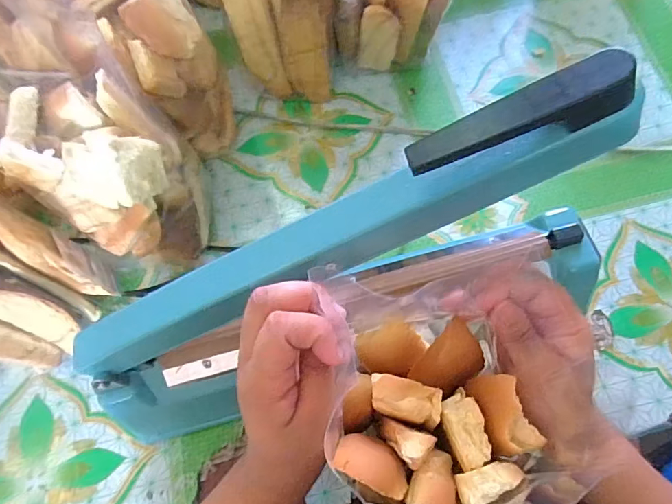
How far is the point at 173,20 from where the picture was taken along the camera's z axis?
1.400ft

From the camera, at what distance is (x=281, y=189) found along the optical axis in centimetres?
53.0

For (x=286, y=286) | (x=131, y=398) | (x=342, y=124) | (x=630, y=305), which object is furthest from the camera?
(x=342, y=124)

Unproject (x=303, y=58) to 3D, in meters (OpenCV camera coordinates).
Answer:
(-0.029, -0.195, 0.520)

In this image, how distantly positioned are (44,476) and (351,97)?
47.8 cm

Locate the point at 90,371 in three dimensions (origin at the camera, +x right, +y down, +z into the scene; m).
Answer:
(-0.164, 0.083, 0.337)

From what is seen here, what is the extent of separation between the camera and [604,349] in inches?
15.54

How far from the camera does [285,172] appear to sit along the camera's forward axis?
538 mm

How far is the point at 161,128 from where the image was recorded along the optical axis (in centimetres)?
43.3

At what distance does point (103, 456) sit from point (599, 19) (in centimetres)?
69.5

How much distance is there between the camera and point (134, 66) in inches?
16.89

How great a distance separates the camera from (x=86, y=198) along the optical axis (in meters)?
0.392

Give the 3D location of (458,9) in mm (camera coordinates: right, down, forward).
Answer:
(158, -299, 619)

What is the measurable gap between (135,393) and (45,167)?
170mm

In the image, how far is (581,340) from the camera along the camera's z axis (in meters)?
0.250

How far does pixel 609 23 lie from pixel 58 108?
58.0cm

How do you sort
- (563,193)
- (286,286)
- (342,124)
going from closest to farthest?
(286,286) < (563,193) < (342,124)

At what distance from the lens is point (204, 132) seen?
49.7 cm

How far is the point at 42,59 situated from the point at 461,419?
0.475 m

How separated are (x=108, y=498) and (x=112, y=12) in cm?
40.1

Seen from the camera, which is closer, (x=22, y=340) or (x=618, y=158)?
(x=22, y=340)

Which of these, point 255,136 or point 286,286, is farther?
point 255,136
